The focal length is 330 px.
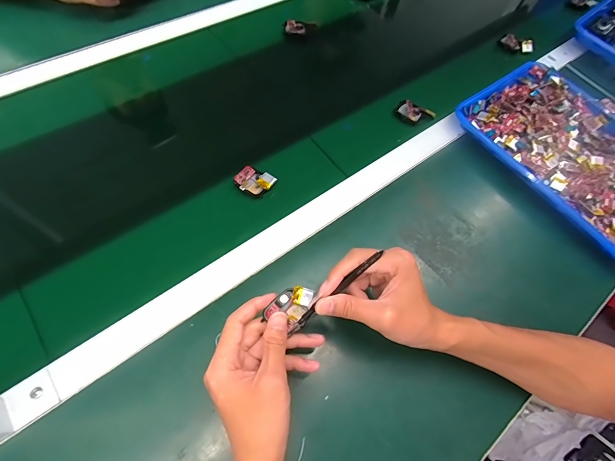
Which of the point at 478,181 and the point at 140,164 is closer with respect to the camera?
the point at 478,181

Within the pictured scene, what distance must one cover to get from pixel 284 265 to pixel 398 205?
0.180 m

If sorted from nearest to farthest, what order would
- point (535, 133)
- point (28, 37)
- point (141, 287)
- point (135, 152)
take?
point (141, 287)
point (535, 133)
point (28, 37)
point (135, 152)

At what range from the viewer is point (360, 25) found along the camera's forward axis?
1.235 metres

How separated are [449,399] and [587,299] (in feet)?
0.751

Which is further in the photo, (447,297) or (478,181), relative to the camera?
(478,181)

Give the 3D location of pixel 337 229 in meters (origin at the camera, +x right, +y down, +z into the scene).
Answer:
(0.040, -0.002, 0.432)

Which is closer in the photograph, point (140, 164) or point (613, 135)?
point (613, 135)

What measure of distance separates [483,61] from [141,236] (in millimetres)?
760

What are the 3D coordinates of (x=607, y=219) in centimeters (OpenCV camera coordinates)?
(42.0, -1.6, 46.2)

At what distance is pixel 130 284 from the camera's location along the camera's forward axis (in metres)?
0.368

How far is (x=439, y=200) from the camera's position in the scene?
476 millimetres

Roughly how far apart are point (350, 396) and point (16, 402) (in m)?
0.324

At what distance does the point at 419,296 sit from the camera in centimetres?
31.0

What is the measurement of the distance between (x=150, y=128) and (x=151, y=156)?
0.111 meters

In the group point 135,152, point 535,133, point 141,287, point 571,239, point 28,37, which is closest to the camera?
point 141,287

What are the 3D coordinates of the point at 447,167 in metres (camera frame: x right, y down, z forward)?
(0.218, -0.098, 0.513)

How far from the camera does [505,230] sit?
17.99 inches

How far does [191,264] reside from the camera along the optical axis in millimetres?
401

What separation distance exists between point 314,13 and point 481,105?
83.0 centimetres

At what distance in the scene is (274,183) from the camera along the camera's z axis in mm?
449

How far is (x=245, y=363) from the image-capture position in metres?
0.311

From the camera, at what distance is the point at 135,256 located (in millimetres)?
377
